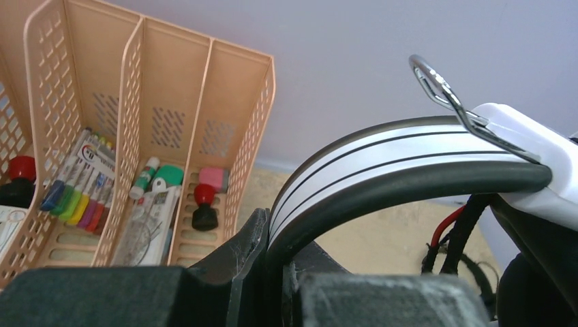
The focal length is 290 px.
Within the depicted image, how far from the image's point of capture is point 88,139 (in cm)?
42.7

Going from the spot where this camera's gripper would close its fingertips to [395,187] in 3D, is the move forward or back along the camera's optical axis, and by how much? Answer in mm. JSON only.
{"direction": "back", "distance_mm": 79}

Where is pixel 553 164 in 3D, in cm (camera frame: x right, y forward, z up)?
(6.2, 6.9, 0.0)

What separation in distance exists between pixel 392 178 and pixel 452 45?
0.490m

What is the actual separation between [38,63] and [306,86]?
352 mm

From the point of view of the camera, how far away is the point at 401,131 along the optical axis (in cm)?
8.3

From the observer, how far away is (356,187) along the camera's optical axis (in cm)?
7.4

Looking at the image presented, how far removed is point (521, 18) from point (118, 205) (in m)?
0.648

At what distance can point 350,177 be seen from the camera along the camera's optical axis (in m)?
0.078

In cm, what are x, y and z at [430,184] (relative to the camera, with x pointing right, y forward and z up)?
(3.2, 6.8, -0.4)

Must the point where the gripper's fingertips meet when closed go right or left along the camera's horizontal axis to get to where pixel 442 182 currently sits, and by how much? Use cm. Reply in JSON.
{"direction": "right", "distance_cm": 4.3}

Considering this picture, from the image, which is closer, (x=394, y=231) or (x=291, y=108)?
(x=291, y=108)

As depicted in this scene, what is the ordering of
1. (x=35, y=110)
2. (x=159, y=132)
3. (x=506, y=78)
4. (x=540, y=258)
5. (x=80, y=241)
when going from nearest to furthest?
(x=540, y=258)
(x=35, y=110)
(x=80, y=241)
(x=159, y=132)
(x=506, y=78)

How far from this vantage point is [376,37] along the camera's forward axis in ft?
1.450

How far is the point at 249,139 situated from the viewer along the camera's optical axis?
0.430 meters

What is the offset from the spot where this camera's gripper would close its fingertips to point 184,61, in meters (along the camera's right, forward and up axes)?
(-0.136, 0.236, 0.163)

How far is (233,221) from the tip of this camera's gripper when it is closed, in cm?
30.5

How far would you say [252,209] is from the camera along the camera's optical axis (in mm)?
559

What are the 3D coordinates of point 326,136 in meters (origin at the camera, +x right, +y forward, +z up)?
(0.067, 0.598, 0.060)

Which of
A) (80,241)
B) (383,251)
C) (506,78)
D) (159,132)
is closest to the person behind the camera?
(80,241)

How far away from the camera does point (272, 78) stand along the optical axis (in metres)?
0.370

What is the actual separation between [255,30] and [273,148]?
25.0 cm

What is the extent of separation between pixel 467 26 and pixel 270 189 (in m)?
0.438

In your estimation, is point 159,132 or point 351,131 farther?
point 351,131

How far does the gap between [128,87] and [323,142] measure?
1.238ft

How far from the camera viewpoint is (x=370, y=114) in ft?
1.843

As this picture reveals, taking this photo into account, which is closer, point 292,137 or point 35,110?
point 35,110
